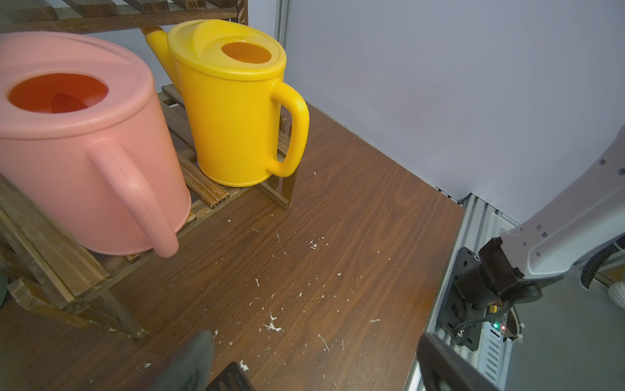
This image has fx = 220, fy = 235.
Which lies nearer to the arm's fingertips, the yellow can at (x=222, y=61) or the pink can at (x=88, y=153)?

pink can

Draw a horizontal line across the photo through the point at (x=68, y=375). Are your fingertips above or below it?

above

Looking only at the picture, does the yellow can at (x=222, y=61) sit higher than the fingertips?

yes

